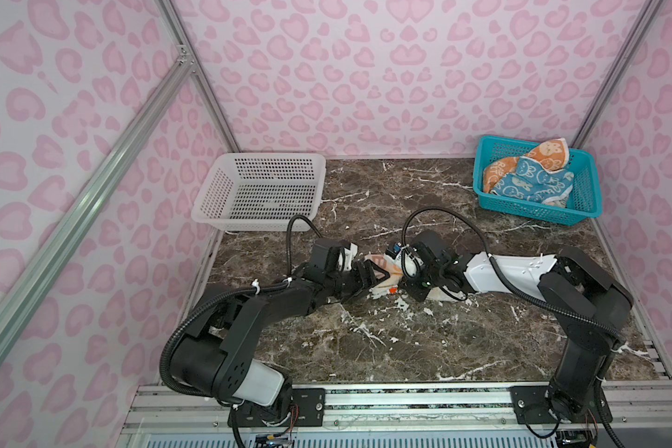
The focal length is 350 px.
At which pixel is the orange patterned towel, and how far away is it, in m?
(550, 155), 1.093 m
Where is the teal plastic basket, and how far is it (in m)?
(585, 200), 1.018 m
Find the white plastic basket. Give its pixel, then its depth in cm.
(236, 191), 112.7 cm
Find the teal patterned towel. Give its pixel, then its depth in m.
(529, 180), 1.110 m
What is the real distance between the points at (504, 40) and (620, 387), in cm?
89.3
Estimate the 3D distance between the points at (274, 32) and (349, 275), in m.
0.67
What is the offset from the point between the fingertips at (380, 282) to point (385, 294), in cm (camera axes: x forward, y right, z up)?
1.4, 1.4, -3.5
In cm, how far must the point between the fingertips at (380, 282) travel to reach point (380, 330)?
11.4
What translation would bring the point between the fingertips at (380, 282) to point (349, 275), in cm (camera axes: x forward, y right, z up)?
-8.3, -7.0, 3.8
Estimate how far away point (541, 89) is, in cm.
106.8
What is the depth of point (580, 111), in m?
1.13
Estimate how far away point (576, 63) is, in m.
1.00
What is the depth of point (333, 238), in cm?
102.1
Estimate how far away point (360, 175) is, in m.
1.19
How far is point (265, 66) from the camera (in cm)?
99.9
